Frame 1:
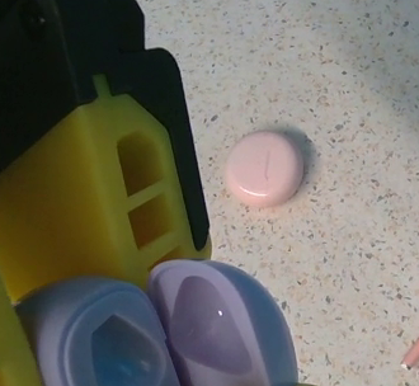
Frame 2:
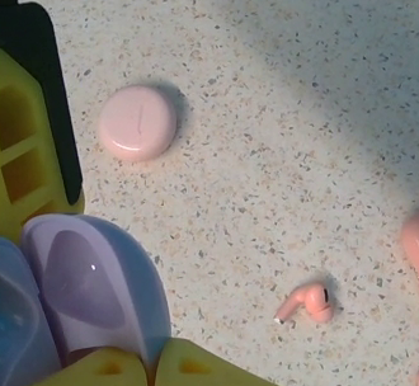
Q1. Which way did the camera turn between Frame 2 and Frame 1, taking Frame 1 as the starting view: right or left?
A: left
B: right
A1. B

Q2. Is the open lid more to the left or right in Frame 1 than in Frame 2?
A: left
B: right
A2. B

